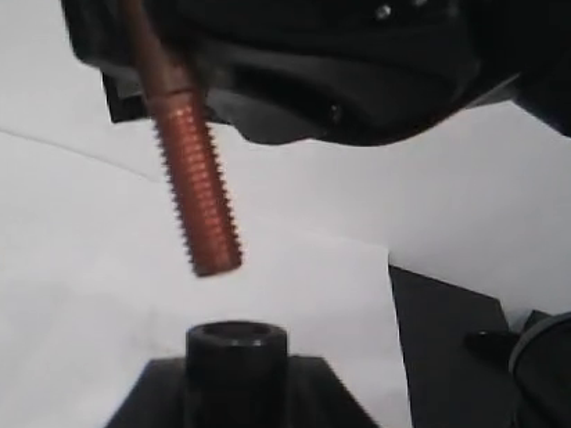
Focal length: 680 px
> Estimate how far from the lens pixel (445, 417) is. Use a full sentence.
Pixel (445, 417) appears at a camera distance of 550 millimetres.
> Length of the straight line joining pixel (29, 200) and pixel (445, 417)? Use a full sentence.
Between pixel (29, 200) and pixel (445, 417), the distance is 417 millimetres.
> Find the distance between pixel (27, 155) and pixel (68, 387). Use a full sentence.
The segment joining pixel (27, 155) and pixel (68, 387) has a length of 331 millimetres.
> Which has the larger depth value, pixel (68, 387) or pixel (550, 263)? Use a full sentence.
Of the pair pixel (68, 387) and pixel (550, 263), the one farther out is pixel (550, 263).
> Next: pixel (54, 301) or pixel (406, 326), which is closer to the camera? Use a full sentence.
Out of pixel (54, 301) and pixel (406, 326), closest to the camera is pixel (54, 301).
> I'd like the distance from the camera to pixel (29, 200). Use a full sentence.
The z-distance from the camera to pixel (29, 200) is 640 millimetres.
